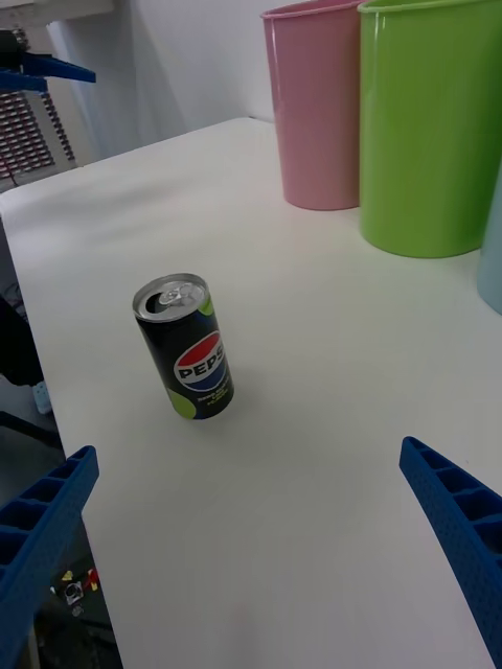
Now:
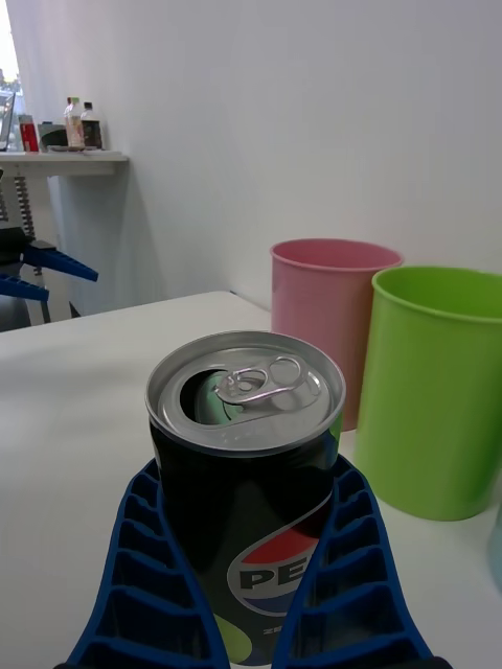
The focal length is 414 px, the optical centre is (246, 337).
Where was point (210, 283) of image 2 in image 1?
[229, 114]
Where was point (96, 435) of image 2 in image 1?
[125, 236]
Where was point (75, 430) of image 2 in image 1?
[107, 235]
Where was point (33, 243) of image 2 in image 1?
[29, 50]
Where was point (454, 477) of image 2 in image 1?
[449, 206]
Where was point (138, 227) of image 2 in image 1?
[150, 70]
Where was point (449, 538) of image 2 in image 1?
[444, 268]
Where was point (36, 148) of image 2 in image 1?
out of view
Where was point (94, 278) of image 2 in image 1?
[92, 77]
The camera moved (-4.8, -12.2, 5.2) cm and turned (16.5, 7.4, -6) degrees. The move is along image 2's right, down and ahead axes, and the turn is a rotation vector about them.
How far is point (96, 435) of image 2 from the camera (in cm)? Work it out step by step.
Same point in image 1: (125, 236)
Lens distortion: small
Without the rotation = (125, 236) rotated by (-16.5, -7.4, 6) degrees = (75, 340)
Shift in y = 340 - 435 = -95 px
Pixels from centre = 340 - 337 = 3 px
Depth = (focal length * move down - pixels from centre * move ahead) / shift = (414 * (-12.2) - 3 * 5.2) / (-95) = (-5050.8 - 15.6) / (-95) = -5066.4 / (-95) = 53.3 cm
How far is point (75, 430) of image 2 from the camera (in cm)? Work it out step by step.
Same point in image 1: (107, 235)
Lens distortion: small
Without the rotation = (107, 235) rotated by (-16.5, -7.4, 6) degrees = (56, 337)
Shift in y = 337 - 430 = -93 px
Pixels from centre = 337 - 337 = 0 px
Depth = (focal length * move down - pixels from centre * move ahead) / shift = (414 * (-12.2) - 0 * 5.2) / (-93) = (-5050.8 - 0) / (-93) = -5050.8 / (-93) = 54.3 cm
